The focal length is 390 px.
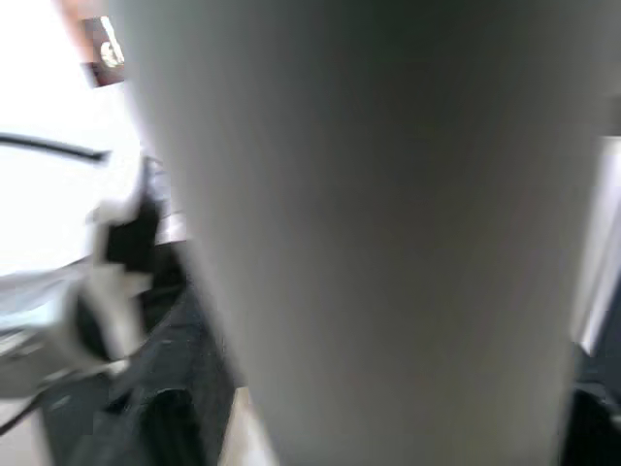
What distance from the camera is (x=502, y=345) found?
65 mm

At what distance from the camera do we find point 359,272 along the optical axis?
5.8 centimetres

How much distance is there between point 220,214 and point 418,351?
0.039 metres

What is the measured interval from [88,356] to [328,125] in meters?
0.203

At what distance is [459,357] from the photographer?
65 mm

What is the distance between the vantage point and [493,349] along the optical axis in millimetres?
65

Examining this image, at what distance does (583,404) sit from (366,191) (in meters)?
0.057

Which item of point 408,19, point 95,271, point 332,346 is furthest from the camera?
point 95,271

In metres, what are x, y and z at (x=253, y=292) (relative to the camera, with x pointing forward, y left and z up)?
(0.064, 0.009, -0.010)

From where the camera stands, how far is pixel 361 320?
6.1 cm

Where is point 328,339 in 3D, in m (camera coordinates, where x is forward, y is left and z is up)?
(0.064, -0.003, -0.018)

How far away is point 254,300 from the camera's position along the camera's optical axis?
0.065 metres

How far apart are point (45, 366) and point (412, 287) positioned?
0.216 metres

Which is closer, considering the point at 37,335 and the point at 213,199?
the point at 213,199

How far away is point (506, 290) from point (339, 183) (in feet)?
0.104

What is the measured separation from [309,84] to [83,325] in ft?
0.623

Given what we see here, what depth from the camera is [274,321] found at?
0.214 ft

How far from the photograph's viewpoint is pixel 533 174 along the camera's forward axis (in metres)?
0.052

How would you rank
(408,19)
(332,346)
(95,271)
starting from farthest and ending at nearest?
(95,271) → (332,346) → (408,19)

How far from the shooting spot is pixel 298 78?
5.1cm

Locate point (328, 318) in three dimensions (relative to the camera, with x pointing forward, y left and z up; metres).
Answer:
(0.062, -0.003, -0.014)

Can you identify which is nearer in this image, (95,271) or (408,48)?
(408,48)

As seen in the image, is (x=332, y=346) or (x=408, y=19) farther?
(x=332, y=346)
